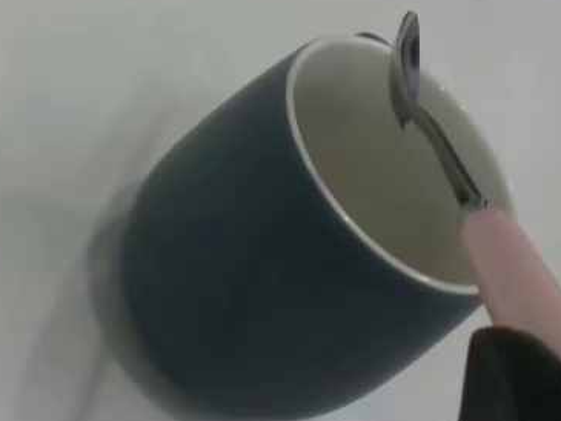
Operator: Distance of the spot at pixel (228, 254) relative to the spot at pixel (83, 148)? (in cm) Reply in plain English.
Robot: The spot at pixel (83, 148) and the spot at pixel (228, 254) are 9.5 cm apart.
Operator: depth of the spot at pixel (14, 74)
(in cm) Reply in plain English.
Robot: The range from the camera to the spot at pixel (14, 74) is 31.2 cm.
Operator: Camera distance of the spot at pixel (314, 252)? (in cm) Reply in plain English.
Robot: The range from the camera to the spot at pixel (314, 252) is 22.8 cm.
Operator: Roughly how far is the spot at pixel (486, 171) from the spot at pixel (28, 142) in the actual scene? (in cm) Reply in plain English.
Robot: In the real scene, the spot at pixel (486, 171) and the spot at pixel (28, 142) are separated by 14.3 cm, point to point.
